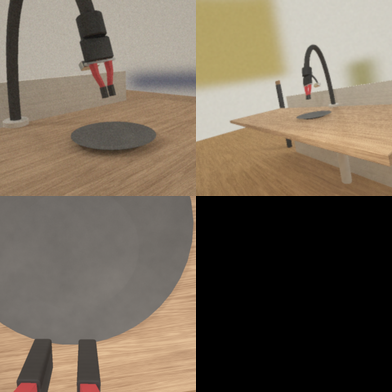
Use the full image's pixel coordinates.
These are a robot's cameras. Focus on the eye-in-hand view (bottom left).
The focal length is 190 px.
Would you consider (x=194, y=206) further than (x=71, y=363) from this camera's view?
No

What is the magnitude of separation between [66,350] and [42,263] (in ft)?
0.488

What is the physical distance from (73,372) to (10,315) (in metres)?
0.158

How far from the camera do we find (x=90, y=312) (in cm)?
24.6

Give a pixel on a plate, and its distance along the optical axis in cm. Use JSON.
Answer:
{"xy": [72, 252], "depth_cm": 20.0}

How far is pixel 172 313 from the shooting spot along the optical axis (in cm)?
27.9

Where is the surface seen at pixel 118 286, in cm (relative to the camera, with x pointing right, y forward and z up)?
(2.4, 23.4, 0.9)

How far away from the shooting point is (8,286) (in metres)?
0.204

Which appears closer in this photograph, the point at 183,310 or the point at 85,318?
the point at 85,318

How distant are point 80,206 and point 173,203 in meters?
0.087

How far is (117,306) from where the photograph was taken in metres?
0.245

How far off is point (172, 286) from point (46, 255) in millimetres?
151

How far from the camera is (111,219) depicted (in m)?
0.189

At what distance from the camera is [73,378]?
1.067 ft

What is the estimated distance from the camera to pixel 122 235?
0.200 meters

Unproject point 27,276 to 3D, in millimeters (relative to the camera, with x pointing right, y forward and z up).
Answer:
(-80, 206, 19)

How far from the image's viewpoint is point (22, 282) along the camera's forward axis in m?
0.208
